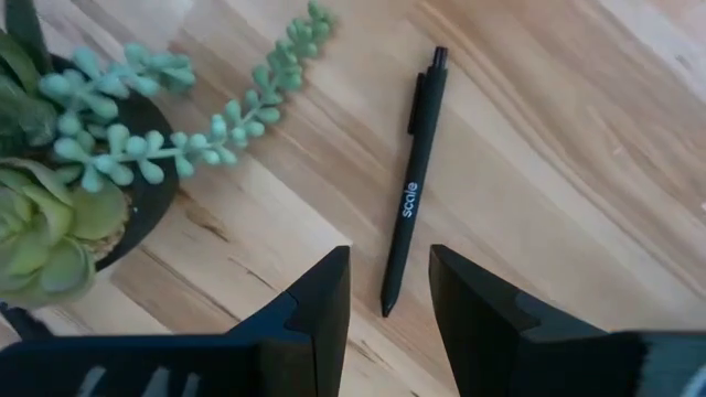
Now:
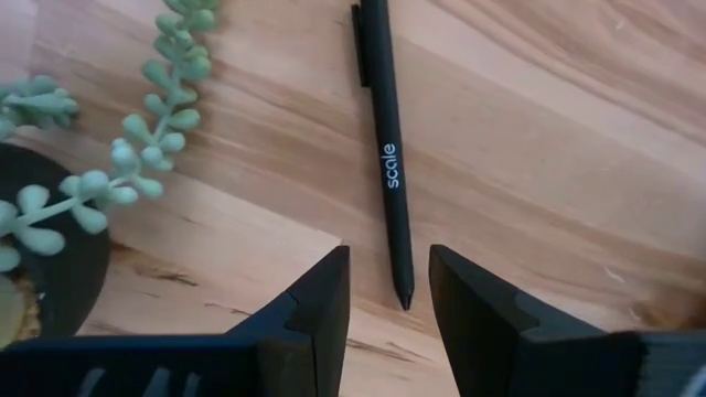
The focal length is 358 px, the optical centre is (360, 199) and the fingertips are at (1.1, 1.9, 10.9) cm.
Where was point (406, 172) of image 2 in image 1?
[419, 207]
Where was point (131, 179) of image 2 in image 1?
[216, 146]
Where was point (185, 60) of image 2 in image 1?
[286, 74]
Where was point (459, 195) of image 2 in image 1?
[454, 239]
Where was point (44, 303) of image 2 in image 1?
[133, 215]
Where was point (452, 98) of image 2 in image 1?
[472, 163]
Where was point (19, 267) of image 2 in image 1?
[130, 185]
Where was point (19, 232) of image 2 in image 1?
[140, 161]
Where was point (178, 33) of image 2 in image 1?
[288, 54]
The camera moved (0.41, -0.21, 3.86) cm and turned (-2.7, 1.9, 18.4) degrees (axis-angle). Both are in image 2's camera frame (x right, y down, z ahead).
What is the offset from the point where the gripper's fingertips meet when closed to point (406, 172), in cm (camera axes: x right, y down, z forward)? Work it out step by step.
Same point in image 1: (419, 207)
Lens distortion: small
With the camera's turn undone = (419, 207) rotated by (2.7, -1.9, -18.4) degrees = (404, 173)
Parallax in x = 404 - 406 = -2 px, too small to triangulate
Depth ≈ 15.6 cm
Right of the camera = (x - centre x) × depth / focal length = (406 - 360) × 15.6 / 358 = 2.0 cm
Down from the camera = (y - centre y) × depth / focal length = (172 - 199) × 15.6 / 358 = -1.2 cm
From the fingertips = (right, down, depth) - fingertips = (2.0, -1.2, 15.6) - (1.1, 1.9, 10.9) = (0.9, -3.1, 4.7) cm
Between the fingers? no
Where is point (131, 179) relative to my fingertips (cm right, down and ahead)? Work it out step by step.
Same point in image 1: (216, 146)
Lens distortion: small
With the camera's turn undone = (216, 146) rotated by (2.7, -1.9, -18.4) degrees = (189, 179)
Parallax in x = 189 - 131 = 58 px
Pixels from centre = 189 - 360 = -171 px
Depth = (focal length × move right - pixels from centre × move ahead) / parallax = (358 × 0.41 - (-171) × 3.86) / 58 = (146.78 - (-660.06)) / 58 = 806.84 / 58 = 13.9 cm
Right of the camera = (x - centre x) × depth / focal length = (131 - 360) × 13.9 / 358 = -8.9 cm
Down from the camera = (y - centre y) × depth / focal length = (179 - 199) × 13.9 / 358 = -0.8 cm
From the fingertips = (right, down, depth) - fingertips = (-8.9, -0.8, 13.9) - (1.1, 1.9, 10.9) = (-10.0, -2.7, 3.0) cm
Between the fingers? no
